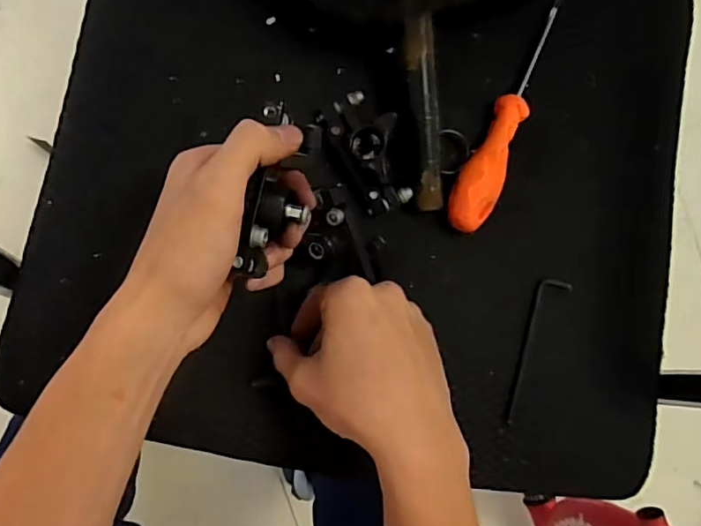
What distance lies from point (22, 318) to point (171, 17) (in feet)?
0.72

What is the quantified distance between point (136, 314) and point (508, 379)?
0.28m

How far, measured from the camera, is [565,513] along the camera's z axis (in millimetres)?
791

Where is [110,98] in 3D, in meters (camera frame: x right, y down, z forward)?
(-0.161, -0.110, 0.360)

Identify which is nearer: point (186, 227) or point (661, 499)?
point (186, 227)

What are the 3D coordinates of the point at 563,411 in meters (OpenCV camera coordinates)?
(0.152, 0.107, 0.414)

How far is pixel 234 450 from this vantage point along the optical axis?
0.38 m

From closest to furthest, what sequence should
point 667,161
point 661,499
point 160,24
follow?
point 160,24, point 667,161, point 661,499

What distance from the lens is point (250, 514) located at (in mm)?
846

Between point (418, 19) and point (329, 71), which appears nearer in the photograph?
point (418, 19)

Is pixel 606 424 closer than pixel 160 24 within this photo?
No

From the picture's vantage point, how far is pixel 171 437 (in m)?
0.36

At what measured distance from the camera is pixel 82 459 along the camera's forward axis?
240 millimetres

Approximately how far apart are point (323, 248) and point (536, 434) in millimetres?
208

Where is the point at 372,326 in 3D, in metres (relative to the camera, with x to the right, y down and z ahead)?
(0.011, 0.034, 0.301)

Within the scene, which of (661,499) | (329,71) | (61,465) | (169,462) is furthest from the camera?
(661,499)

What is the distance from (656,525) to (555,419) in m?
0.22

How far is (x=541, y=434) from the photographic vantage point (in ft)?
1.36

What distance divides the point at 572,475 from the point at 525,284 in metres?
0.14

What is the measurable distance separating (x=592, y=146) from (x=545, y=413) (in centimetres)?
20.3

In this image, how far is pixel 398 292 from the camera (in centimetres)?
32.1

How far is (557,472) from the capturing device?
0.42 meters

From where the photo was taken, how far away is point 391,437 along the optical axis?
277mm
